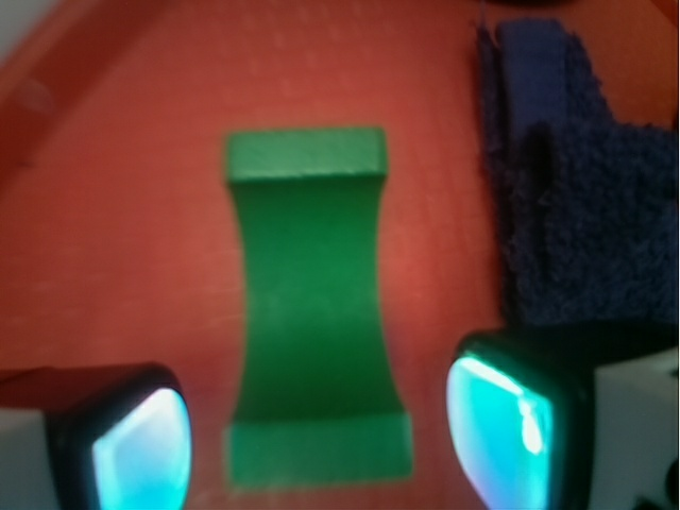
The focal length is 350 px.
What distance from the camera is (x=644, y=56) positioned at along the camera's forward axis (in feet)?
0.360

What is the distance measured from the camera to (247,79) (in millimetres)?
102

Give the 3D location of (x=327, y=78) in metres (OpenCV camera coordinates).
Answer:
(0.001, -0.054, 0.102)

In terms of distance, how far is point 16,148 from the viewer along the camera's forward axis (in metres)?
0.091

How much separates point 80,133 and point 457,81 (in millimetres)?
113

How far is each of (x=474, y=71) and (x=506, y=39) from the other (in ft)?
0.047

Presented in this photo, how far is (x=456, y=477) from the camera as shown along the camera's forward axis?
8.7 cm

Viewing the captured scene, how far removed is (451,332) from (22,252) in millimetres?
120

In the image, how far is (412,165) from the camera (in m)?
0.098

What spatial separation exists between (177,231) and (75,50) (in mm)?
59

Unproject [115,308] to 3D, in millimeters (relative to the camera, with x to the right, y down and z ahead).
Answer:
(-55, 13, 91)

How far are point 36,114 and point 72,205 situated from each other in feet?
0.091

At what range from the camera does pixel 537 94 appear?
87 millimetres

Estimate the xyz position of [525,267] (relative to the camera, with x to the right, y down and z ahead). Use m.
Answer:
(0.050, 0.002, 0.085)

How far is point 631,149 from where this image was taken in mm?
79

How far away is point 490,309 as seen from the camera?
92 millimetres

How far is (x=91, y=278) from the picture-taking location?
92 millimetres

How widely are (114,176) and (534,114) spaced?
11.5cm
